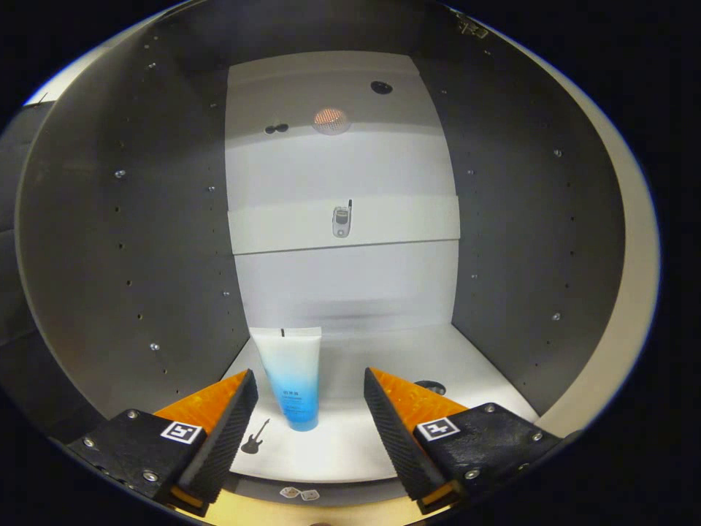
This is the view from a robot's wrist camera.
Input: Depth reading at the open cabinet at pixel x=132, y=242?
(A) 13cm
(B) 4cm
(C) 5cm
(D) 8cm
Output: (A)
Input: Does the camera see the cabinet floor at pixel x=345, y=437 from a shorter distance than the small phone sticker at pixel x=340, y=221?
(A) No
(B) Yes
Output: (B)
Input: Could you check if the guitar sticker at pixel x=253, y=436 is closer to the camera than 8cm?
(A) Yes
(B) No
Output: (B)
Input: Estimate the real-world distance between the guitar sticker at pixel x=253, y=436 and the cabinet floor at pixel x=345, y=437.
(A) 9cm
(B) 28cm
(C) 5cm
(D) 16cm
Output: (A)
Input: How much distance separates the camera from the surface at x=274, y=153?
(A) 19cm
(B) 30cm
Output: (B)
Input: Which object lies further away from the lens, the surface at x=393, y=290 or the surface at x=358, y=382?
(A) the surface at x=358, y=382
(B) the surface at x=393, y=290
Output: (B)
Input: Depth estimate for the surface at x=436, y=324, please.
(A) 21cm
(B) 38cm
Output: (B)
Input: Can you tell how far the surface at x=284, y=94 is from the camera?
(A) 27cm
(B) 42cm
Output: (A)
